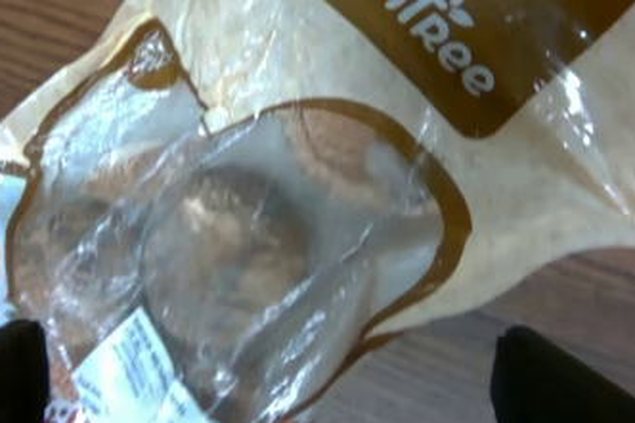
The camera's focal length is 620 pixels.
### I need to point straight at the long snack pack at (416,92). How much left/right, how much up/down in centimetres?
Right by 3.1cm / up by 2.0cm

### How far ahead of the fingertips, along the gripper's axis, is the long snack pack at (416,92) in centimetres?
5.9cm

